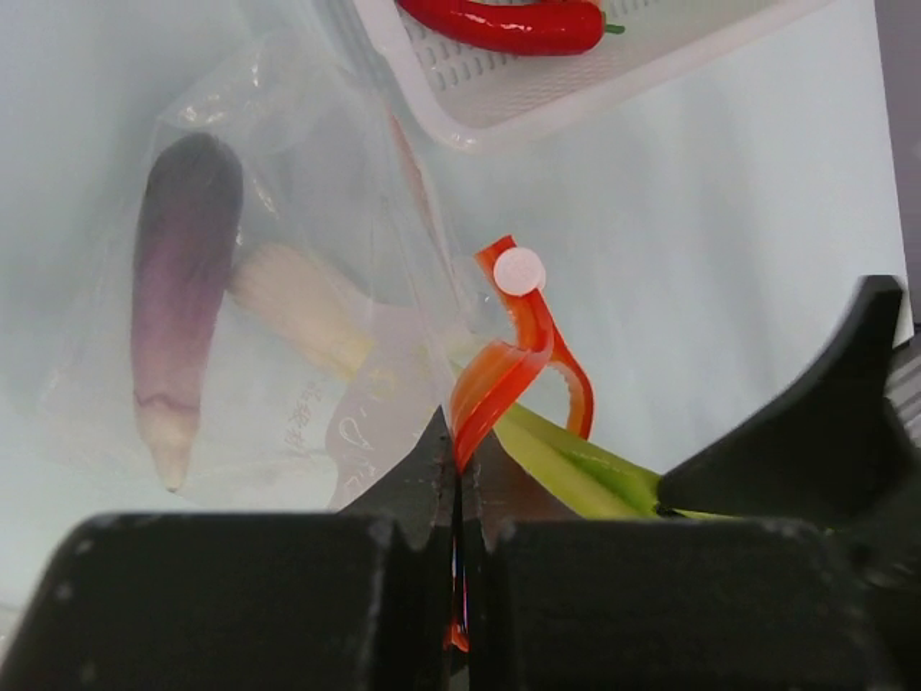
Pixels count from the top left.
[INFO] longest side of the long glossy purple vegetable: 18.4 cm
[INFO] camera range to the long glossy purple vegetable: 29.9 cm
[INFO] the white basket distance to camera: 35.2 cm
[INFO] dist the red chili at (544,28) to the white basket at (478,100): 5.8 cm
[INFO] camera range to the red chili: 34.3 cm
